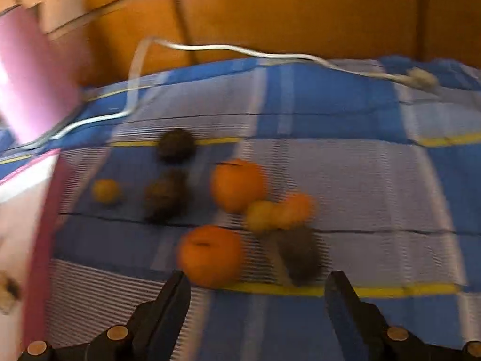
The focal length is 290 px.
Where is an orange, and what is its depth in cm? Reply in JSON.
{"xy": [212, 253], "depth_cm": 16.4}
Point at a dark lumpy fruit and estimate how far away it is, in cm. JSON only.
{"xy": [178, 144], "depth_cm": 27.0}
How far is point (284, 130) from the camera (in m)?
0.289
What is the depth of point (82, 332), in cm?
16.2
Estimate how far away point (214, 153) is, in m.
0.280
